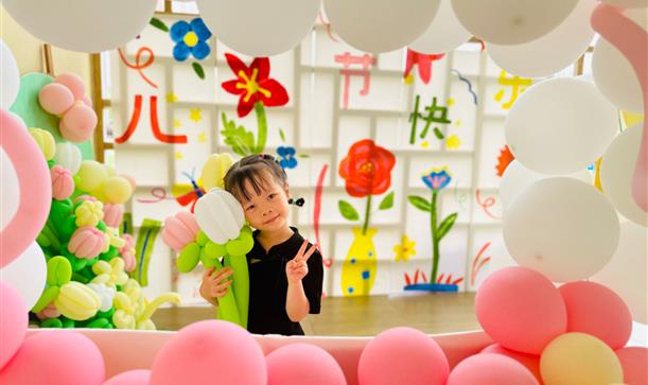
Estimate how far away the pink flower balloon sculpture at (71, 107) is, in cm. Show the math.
Opposite edges: (51, 81), (91, 138)
Real span ≈ 30.8 cm
Apparent span = √((91 - 51)² + (138 - 81)²) = 70 px
Focal length ≈ 490 px
Depth = focal length · real span / apparent span = 490 · 30.8 / 70 = 215.6 cm
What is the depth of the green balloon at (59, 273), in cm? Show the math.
Opposite edges: (59, 255), (59, 286)
Real span ≈ 10.9 cm
Apparent span = 286 - 255 = 31 px
Depth = focal length · real span / apparent span = 490 · 10.9 / 31 = 172.3 cm
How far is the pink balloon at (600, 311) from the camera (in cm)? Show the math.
Opposite edges: (559, 291), (632, 320)
Real span ≈ 13.9 cm
Apparent span = √((632 - 559)² + (320 - 291)²) = 79 px
Depth = focal length · real span / apparent span = 490 · 13.9 / 79 = 86.2 cm
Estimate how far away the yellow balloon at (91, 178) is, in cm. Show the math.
Opposite edges: (98, 162), (83, 191)
Real span ≈ 15.1 cm
Apparent span = √((98 - 83)² + (191 - 162)²) = 33 px
Depth = focal length · real span / apparent span = 490 · 15.1 / 33 = 224.2 cm
